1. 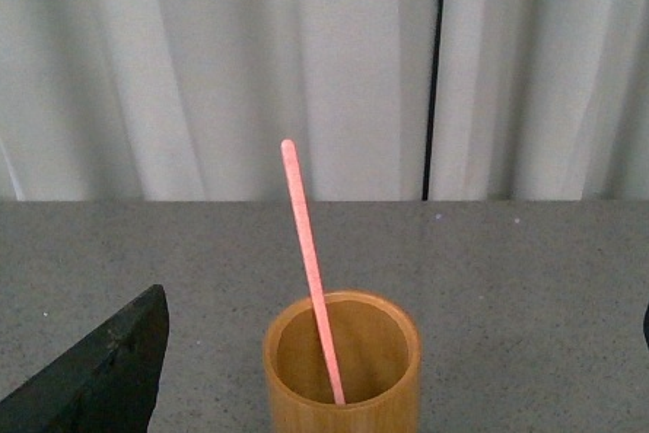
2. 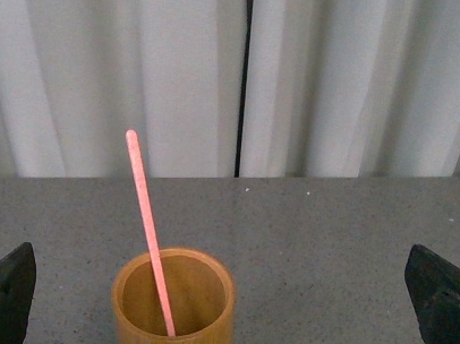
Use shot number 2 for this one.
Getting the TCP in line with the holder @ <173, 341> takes 0.8 cm left and 15.1 cm down.
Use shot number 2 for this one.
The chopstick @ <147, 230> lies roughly 21.8 cm from the fingertips.
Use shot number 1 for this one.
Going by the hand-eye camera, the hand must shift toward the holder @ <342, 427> down.
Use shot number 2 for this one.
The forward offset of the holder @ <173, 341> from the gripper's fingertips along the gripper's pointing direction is 9.3 cm.
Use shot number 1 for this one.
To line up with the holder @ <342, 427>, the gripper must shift left.
